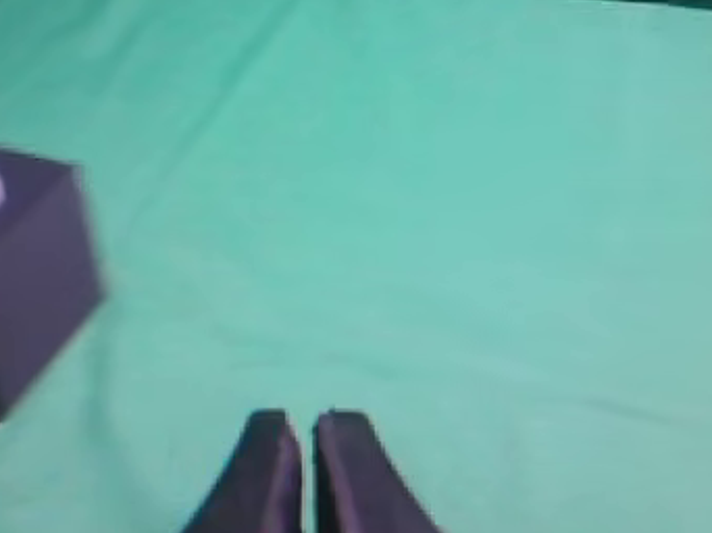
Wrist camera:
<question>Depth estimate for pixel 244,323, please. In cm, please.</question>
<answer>roughly 48.2 centimeters</answer>
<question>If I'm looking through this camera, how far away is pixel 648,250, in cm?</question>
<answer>roughly 50.9 centimeters</answer>
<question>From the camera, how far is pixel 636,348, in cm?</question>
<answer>roughly 46.2 centimeters</answer>
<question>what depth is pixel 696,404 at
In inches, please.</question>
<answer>roughly 17.2 inches</answer>
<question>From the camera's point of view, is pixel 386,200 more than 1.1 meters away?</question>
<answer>no</answer>
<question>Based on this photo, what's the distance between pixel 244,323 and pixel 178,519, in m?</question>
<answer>roughly 0.108 meters</answer>
